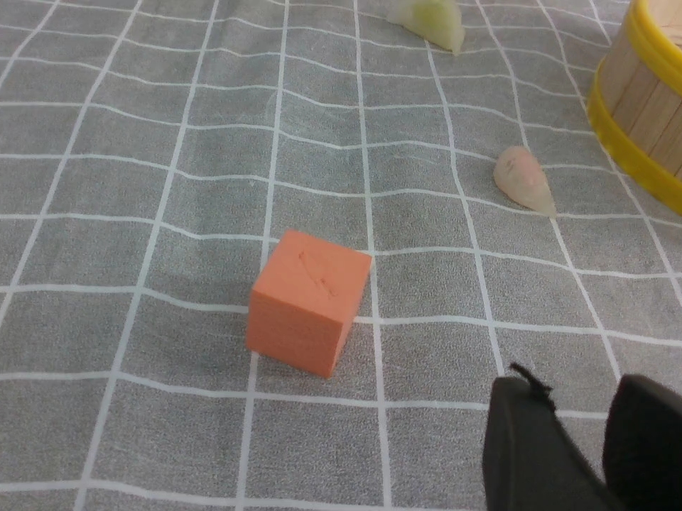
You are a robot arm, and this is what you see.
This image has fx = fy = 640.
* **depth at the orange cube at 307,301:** 0.210 m
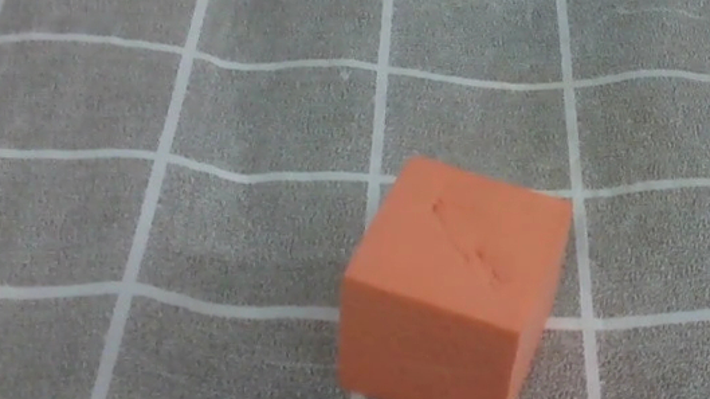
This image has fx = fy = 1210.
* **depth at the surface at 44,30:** 0.315 m
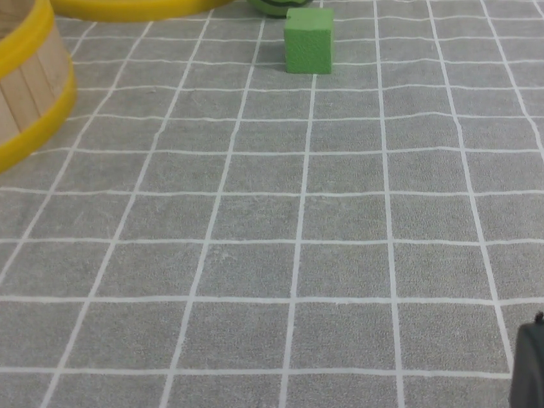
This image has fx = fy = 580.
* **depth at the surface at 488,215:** 0.315 m
